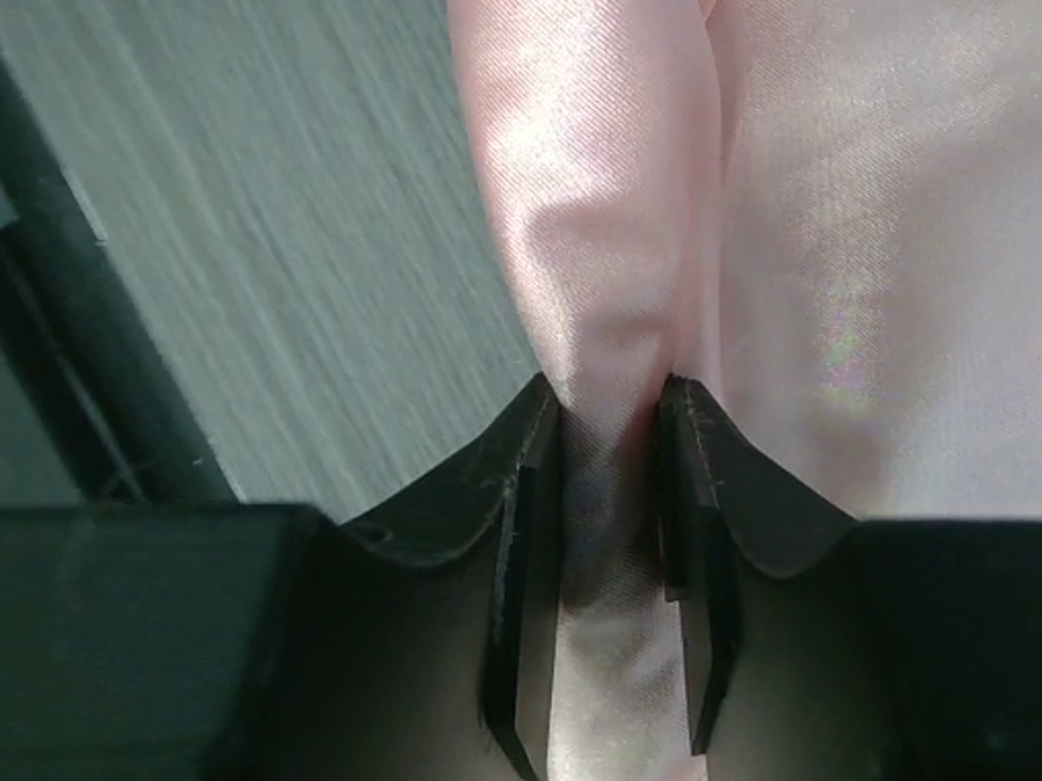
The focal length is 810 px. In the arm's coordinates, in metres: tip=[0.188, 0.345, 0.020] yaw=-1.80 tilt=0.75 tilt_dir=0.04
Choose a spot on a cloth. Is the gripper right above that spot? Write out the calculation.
Cloth: pixel (880, 121)
Where the gripper would land: (629, 392)
Error right in the picture ≈ 0.045 m
Error up in the picture ≈ 0.050 m
Picture right, in the arm's axes = (cos(yaw), sin(yaw)) = (cos(-1.80), sin(-1.80)) = (-0.227, -0.974)
Picture up, in the arm's axes = (-sin(yaw), cos(yaw)) = (0.974, -0.227)
Move = error right · picture right + error up · picture up = 0.045 · (-0.227, -0.974) + 0.050 · (0.974, -0.227) = (0.038, -0.055) m
Goal = tip + move = (0.188, 0.345) + (0.038, -0.055) = (0.226, 0.290) m
Distance to move = √(0.038² + (-0.055)²) = 0.067 m
Lined up (within 0.02 m)? 0.067 ≥ 0.02, so no
